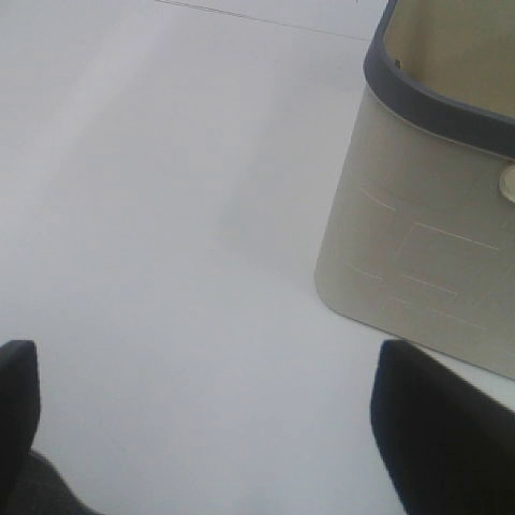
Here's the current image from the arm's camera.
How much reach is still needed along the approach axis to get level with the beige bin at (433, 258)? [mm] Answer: 198mm
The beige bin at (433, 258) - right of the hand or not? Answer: Yes
